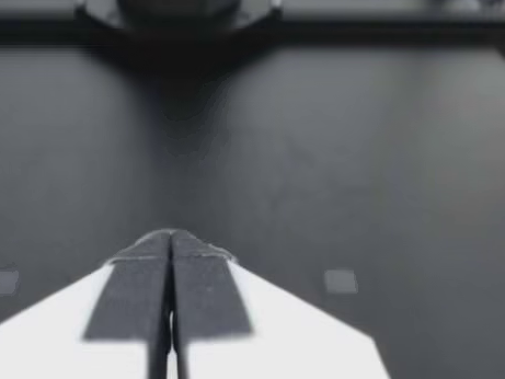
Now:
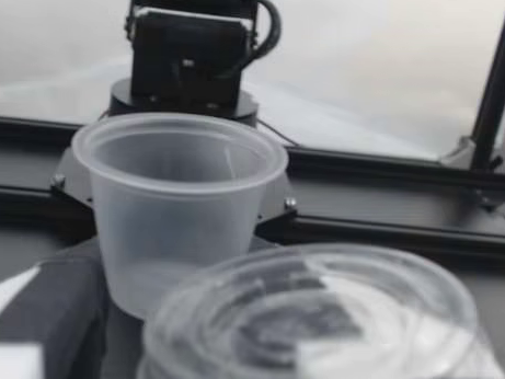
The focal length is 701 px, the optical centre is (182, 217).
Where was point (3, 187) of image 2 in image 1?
[38, 14]
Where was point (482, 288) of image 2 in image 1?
[438, 60]
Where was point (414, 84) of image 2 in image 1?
out of view
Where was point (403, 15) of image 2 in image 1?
out of view
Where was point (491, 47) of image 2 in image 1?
out of view
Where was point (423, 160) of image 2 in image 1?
out of view
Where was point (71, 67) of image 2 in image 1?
out of view
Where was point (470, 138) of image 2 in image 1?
out of view
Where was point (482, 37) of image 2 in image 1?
out of view
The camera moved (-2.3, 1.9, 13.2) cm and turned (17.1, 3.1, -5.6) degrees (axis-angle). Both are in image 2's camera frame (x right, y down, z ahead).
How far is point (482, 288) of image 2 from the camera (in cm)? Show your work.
Match in image 1: (438, 60)
Lens distortion: small
With the camera's turn undone = (438, 60) rotated by (-17.1, -3.1, 5.6) degrees = (395, 295)
Parallax in x = 395 − 482 = -87 px
Pixels from centre = 395 − 182 = 213 px
Depth = (focal length × move right − pixels from centre × move ahead) ÷ parallax = (701 × (-2.3) − 213 × 13.2) ÷ (-87) = (-1612.3 − 2811.6) ÷ (-87) = -4423.9 ÷ (-87) = 50.8 cm
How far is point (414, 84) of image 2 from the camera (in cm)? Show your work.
Match in image 1: out of view, so can't triangulate
Estimated depth ≈ 77.8 cm
